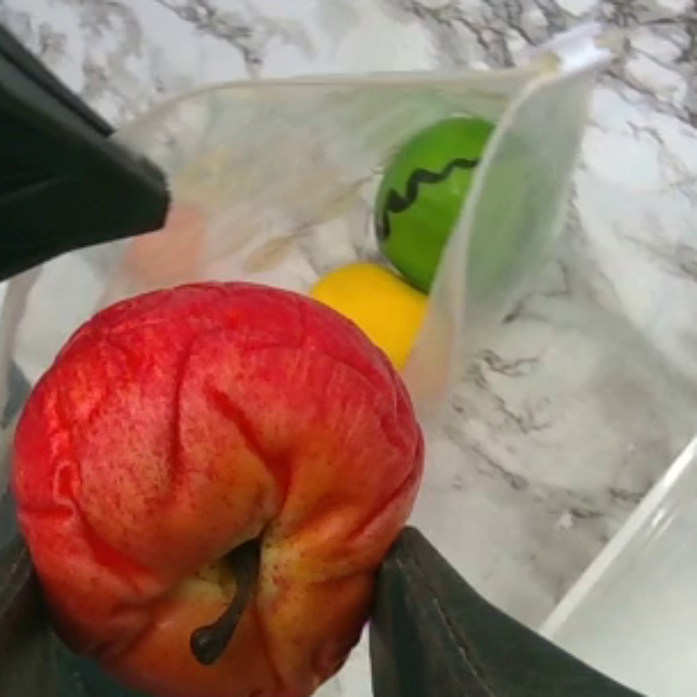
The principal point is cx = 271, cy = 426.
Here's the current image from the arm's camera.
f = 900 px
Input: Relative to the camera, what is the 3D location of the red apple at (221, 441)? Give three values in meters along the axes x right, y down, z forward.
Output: [-0.006, 0.002, 0.116]
